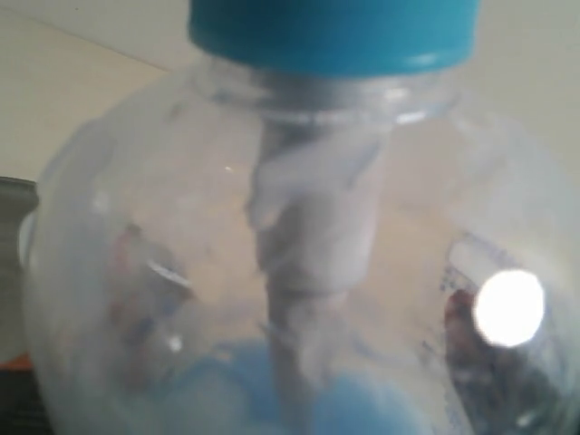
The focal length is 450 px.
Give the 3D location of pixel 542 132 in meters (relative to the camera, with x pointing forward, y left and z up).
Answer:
(0.459, -0.258, 0.069)

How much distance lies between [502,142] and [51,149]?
0.427 meters

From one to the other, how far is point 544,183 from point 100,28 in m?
0.547

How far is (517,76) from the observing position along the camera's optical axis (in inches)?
17.37

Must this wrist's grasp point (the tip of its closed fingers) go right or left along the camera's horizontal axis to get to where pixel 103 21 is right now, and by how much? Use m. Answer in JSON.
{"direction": "left", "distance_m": 0.233}

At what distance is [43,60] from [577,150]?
1.901 ft

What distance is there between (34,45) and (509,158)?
545 millimetres

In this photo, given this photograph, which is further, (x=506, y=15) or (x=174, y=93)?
(x=174, y=93)

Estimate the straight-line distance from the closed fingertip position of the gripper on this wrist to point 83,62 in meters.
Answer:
0.517

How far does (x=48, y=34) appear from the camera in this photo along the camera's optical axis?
0.567 meters

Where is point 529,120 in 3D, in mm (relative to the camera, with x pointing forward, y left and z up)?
(457, -244, 80)

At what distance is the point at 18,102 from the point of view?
41.9 cm

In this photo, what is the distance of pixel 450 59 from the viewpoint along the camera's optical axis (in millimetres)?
452

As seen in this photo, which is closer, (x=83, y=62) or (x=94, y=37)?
(x=83, y=62)

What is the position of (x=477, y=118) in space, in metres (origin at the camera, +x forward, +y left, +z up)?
(0.469, -0.196, 0.085)

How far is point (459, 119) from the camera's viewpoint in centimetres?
46.7

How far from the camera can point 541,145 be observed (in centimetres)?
46.5

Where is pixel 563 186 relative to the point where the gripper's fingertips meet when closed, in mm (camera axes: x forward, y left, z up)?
(340, -278, 48)

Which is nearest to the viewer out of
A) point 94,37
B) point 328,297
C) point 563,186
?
point 328,297

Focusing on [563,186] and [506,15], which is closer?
[506,15]

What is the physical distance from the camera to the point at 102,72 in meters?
0.522

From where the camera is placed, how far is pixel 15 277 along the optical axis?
0.265 m

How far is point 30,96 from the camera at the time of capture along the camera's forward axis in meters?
0.435

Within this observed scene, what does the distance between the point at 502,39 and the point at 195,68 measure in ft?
1.062

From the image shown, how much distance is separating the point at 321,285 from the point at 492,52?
309 mm

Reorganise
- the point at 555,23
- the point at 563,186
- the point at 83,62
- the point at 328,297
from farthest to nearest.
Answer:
the point at 83,62
the point at 563,186
the point at 555,23
the point at 328,297

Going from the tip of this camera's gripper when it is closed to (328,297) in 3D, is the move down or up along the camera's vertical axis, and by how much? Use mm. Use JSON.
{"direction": "down", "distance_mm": 26}
